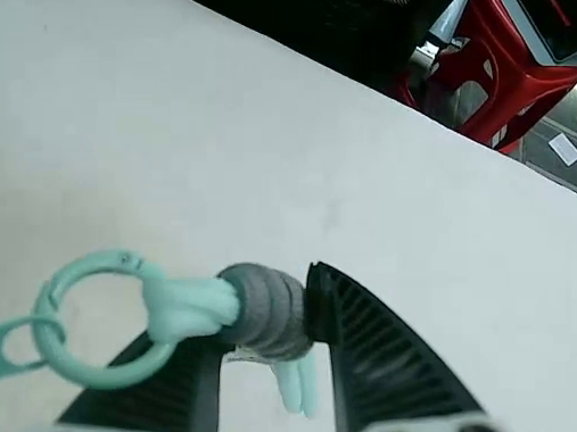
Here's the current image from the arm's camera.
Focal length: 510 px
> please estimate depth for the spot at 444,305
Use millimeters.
I'd estimate 326 millimeters.
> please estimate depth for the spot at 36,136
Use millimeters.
I'd estimate 288 millimeters.
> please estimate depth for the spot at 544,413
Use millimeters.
I'd estimate 319 millimeters.
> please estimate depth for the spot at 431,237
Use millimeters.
I'd estimate 344 millimeters.
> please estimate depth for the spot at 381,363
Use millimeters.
I'd estimate 98 millimeters.
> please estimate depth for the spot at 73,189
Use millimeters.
I'd estimate 283 millimeters.
